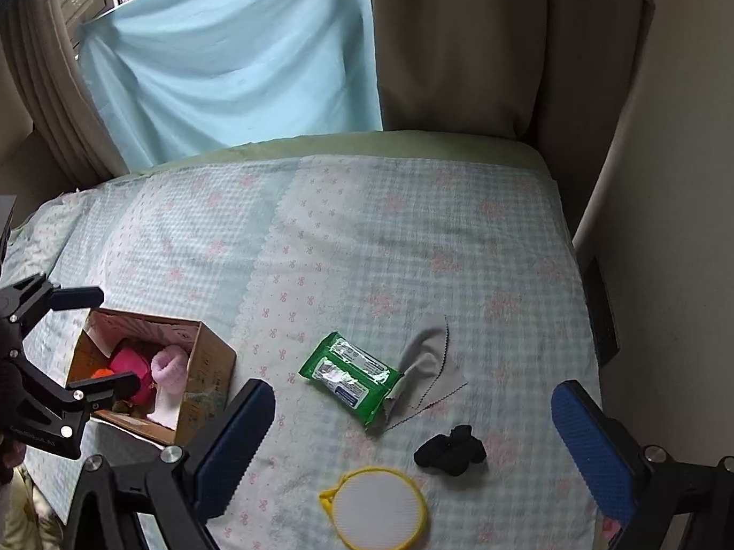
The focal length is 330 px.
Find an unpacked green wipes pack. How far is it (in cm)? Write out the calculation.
Location: (352, 374)
Edges: (335, 396), (365, 352)
Size in pixels = √((365 - 335)² + (396 - 352)²) = 53 px
Physical size ≈ 6.6 cm
Distance = focal length · physical size / size in pixels = 330 · 6.6 / 53 = 41.1 cm
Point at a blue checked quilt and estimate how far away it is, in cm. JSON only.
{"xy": [281, 254], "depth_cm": 52.9}
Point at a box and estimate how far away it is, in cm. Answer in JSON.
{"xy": [213, 357], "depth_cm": 37.4}
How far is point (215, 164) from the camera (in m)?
0.707
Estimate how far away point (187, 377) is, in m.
0.317
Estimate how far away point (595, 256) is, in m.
0.712
